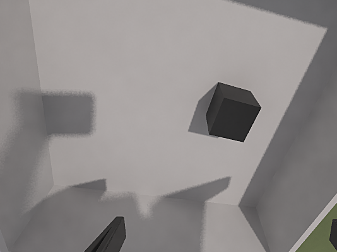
Operator: Where is the block relative to my fingertips, in my own frame? Reply in plain English.
Robot: Seen from the gripper's frame, the fingertips reach the block by moving 0.4 cm right, 5.2 cm up and 3.0 cm forward.
